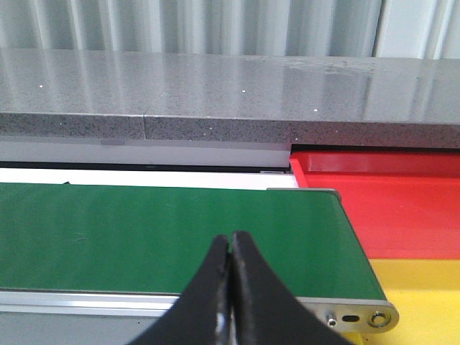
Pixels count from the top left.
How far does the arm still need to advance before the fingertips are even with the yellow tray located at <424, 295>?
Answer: 6.6 inches
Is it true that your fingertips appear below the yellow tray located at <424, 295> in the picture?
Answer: no
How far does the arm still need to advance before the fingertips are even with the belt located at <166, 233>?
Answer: 6.7 inches
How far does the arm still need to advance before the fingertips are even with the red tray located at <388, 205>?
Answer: 12.6 inches
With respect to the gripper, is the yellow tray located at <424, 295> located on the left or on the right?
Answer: right
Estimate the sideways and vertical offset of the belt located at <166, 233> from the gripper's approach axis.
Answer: left by 2.2 inches and down by 3.7 inches
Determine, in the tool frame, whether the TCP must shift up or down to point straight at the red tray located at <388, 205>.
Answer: down
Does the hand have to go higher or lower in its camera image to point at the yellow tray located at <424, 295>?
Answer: down
